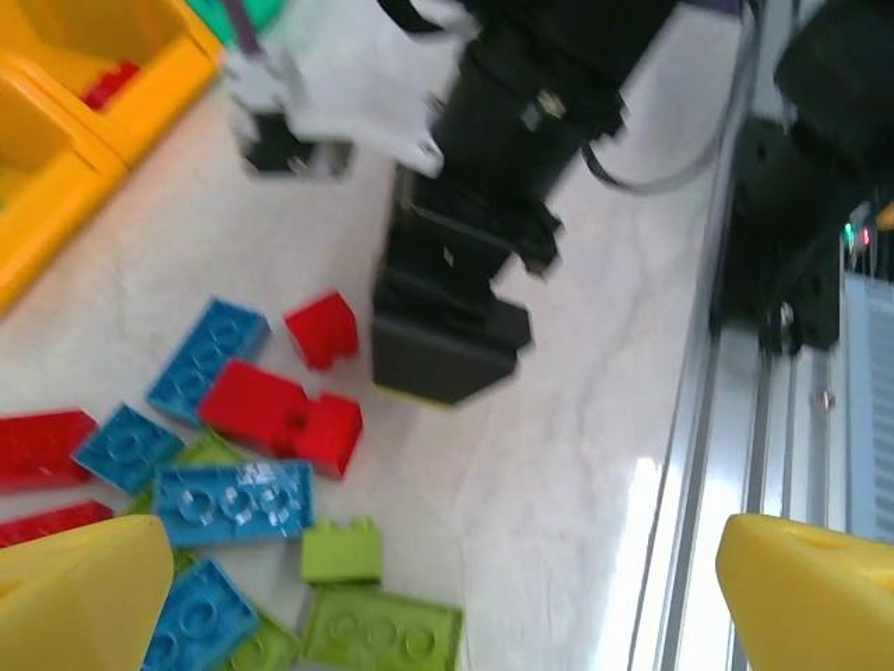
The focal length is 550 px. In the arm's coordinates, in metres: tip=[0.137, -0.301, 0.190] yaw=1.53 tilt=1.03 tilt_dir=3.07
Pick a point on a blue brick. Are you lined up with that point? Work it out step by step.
Blue brick: pixel (231, 332)
Spot straight below the gripper: (423, 633)
Offset right in the image ≈ -0.101 m
Offset up in the image ≈ 0.137 m
Image right, in the arm's axes = (cos(yaw), sin(yaw)) = (cos(1.53), sin(1.53)) = (0.041, 0.999)
Image up, in the arm's axes = (-sin(yaw), cos(yaw)) = (-0.999, 0.041)
Move = offset right * image right + offset up * image up = -0.101 * (0.041, 0.999) + 0.137 * (-0.999, 0.041) = (-0.141, -0.095) m
New position = tip + move = (0.137, -0.301) + (-0.141, -0.095) = (-0.004, -0.396) m
Distance to move = sqrt((-0.141)^2 + (-0.095)^2) = 0.170 m
Lined up (within 0.02 m)? 0.170 >= 0.02, so no
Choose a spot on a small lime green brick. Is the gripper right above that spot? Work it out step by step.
Small lime green brick: pixel (337, 552)
Spot straight below the gripper: (423, 633)
Offset right in the image ≈ -0.036 m
Offset up in the image ≈ 0.027 m
Image right, in the arm's axes = (cos(yaw), sin(yaw)) = (cos(1.53), sin(1.53)) = (0.041, 0.999)
Image up, in the arm's axes = (-sin(yaw), cos(yaw)) = (-0.999, 0.041)
Move = offset right * image right + offset up * image up = -0.036 * (0.041, 0.999) + 0.027 * (-0.999, 0.041) = (-0.028, -0.035) m
New position = tip + move = (0.137, -0.301) + (-0.028, -0.035) = (0.109, -0.336) m
Distance to move = sqrt((-0.028)^2 + (-0.035)^2) = 0.045 m
Lined up (within 0.02 m)? 0.045 >= 0.02, so no
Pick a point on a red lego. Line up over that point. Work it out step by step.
Red lego: pixel (324, 325)
Spot straight below the gripper: (423, 633)
Offset right in the image ≈ -0.052 m
Offset up in the image ≈ 0.135 m
Image right, in the arm's axes = (cos(yaw), sin(yaw)) = (cos(1.53), sin(1.53)) = (0.041, 0.999)
Image up, in the arm's axes = (-sin(yaw), cos(yaw)) = (-0.999, 0.041)
Move = offset right * image right + offset up * image up = -0.052 * (0.041, 0.999) + 0.135 * (-0.999, 0.041) = (-0.137, -0.046) m
New position = tip + move = (0.137, -0.301) + (-0.137, -0.046) = (0.000, -0.347) m
Distance to move = sqrt((-0.137)^2 + (-0.046)^2) = 0.145 m
Lined up to begin with (within 0.02 m)? 0.145 >= 0.02, so no
